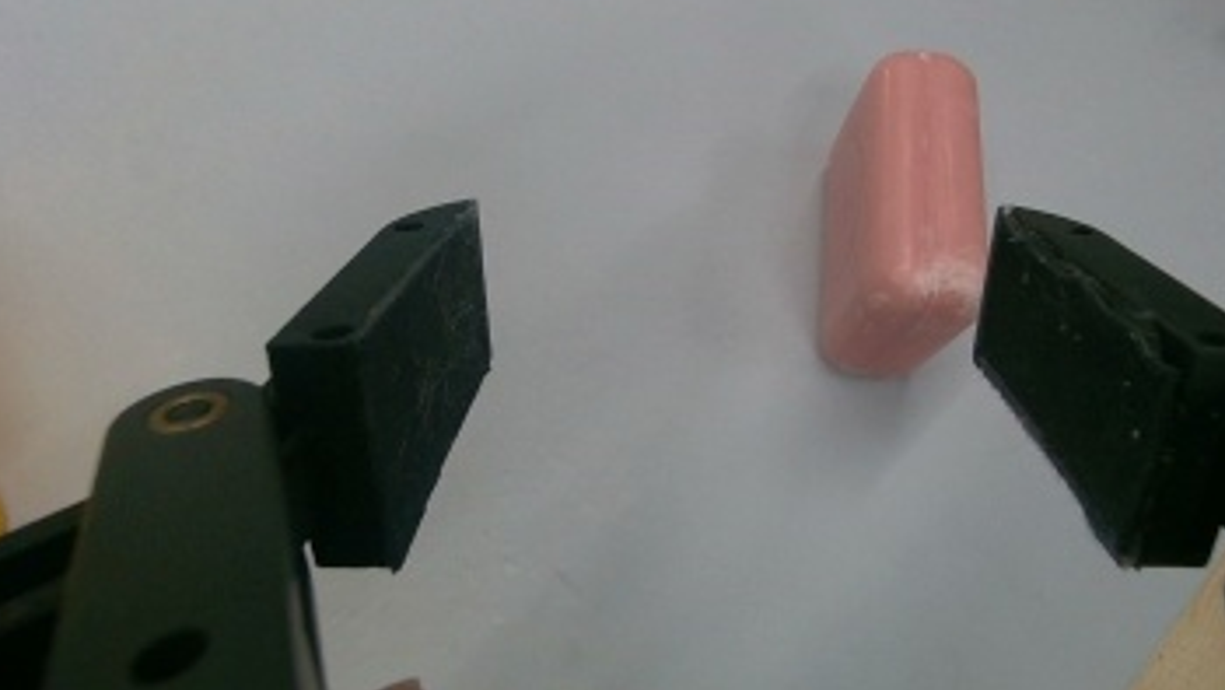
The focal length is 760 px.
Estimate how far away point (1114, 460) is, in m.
0.08
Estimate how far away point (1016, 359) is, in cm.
10.0
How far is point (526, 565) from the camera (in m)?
0.18
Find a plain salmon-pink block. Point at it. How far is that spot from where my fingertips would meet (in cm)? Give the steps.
Where the fingertips would meet: pixel (719, 240), depth ≈ 10.8 cm
Plain salmon-pink block: pixel (901, 211), depth ≈ 17.9 cm
Ahead = object depth − fingertip depth = 17.9 − 10.8 = 7.1 cm
Right of the fingertips ≈ 4.6 cm
Down from the fingertips ≈ -1.0 cm
Total distance = √(ahead² + right² + down²) = √(7.1² + 4.6² + (-1.0)²) = 8.5 cm
